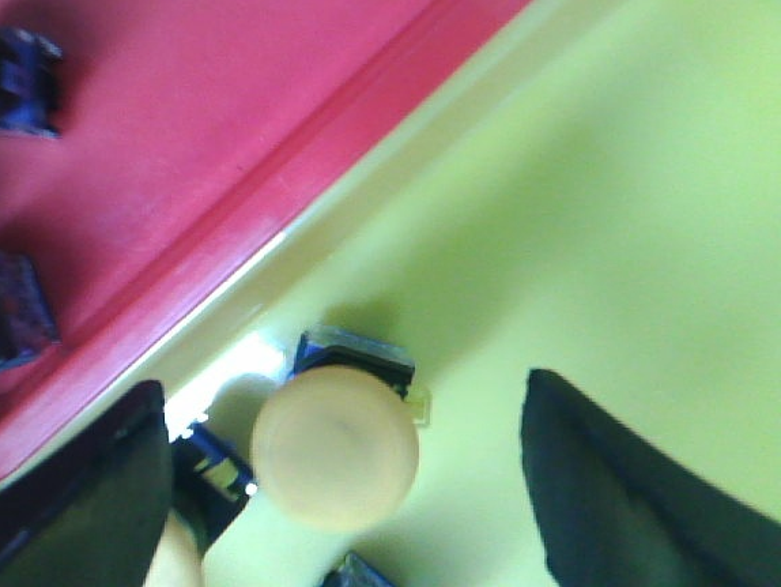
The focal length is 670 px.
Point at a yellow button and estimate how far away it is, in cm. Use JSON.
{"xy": [334, 443], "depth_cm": 15.2}
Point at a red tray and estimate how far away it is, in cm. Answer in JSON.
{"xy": [251, 56], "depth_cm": 22.3}
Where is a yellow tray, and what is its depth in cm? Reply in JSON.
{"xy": [589, 207], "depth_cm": 21.9}
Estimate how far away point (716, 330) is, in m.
0.22
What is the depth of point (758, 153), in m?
0.21
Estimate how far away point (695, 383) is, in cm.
21.9
